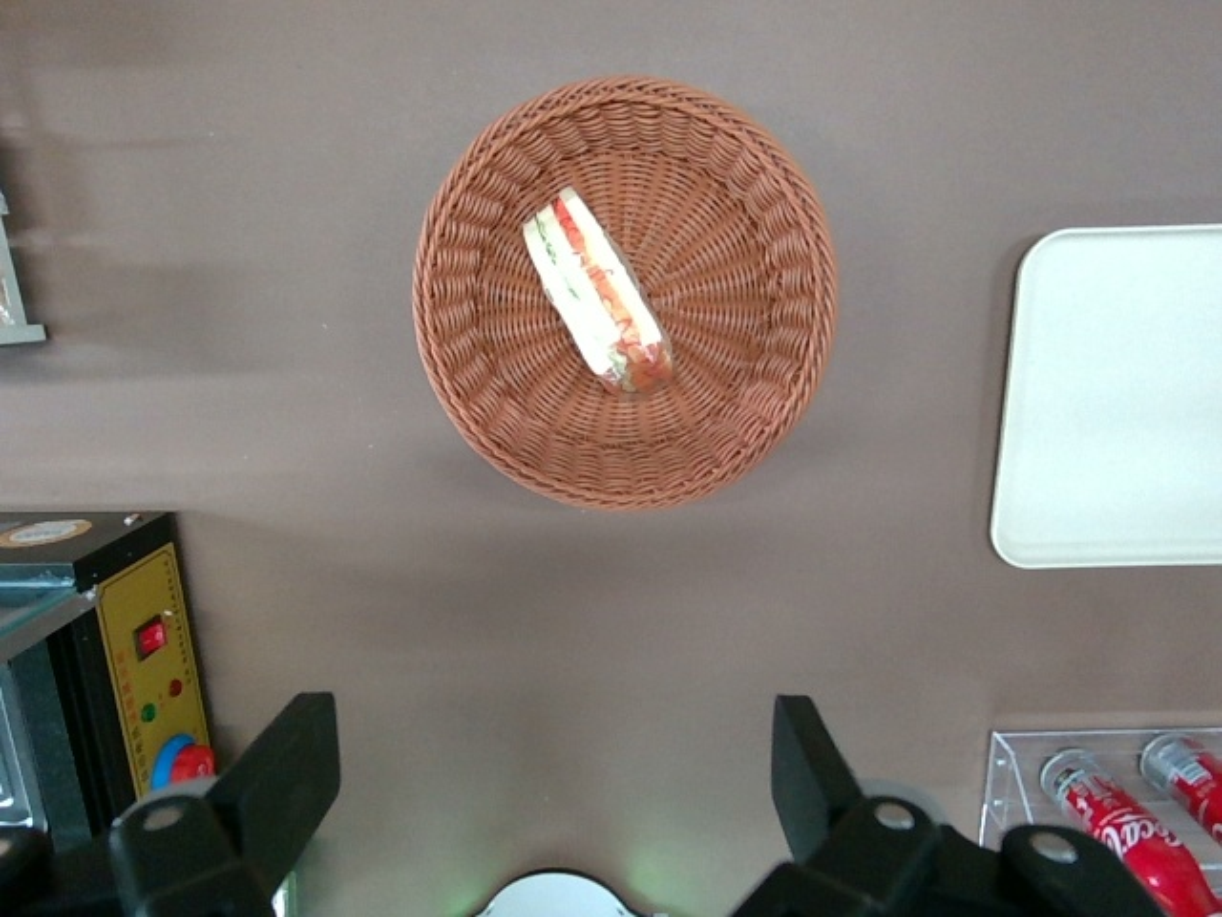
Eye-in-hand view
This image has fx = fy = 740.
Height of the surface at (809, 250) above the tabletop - 52 millimeters
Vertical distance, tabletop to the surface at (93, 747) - 132 millimeters
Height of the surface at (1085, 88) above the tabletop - 0 millimeters
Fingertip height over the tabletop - 432 millimeters
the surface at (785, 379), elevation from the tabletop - 42 millimeters
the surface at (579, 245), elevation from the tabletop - 72 millimeters
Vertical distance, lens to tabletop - 576 millimeters
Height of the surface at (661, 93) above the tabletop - 58 millimeters
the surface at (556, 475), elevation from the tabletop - 46 millimeters
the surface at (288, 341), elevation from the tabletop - 0 millimeters
